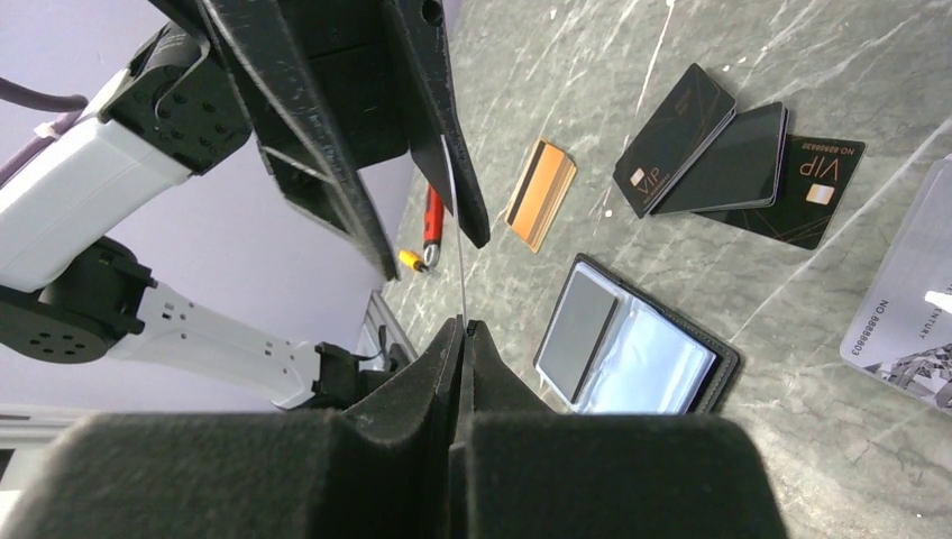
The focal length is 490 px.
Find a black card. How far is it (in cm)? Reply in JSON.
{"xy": [692, 117], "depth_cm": 30.3}
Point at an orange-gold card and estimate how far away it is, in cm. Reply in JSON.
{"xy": [547, 174], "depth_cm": 44.0}
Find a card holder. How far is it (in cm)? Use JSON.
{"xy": [715, 382], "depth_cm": 26.0}
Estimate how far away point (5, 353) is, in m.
0.690
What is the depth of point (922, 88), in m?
0.207
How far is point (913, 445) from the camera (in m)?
0.188
